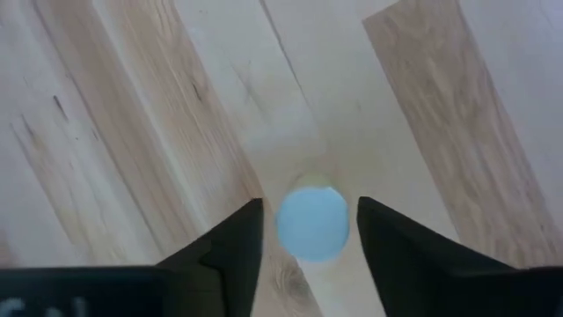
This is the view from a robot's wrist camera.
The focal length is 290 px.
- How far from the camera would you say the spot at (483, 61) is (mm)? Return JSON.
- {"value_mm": 144}
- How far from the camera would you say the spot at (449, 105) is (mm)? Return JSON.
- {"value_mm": 148}
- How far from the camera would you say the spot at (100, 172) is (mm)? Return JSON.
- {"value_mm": 177}
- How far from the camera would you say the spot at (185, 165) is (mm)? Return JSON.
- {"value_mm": 170}
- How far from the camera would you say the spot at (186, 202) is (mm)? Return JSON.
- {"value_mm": 172}
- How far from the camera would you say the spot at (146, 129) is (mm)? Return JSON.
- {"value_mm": 171}
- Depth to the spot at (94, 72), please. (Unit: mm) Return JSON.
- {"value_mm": 171}
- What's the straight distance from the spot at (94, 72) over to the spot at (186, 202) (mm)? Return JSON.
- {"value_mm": 96}
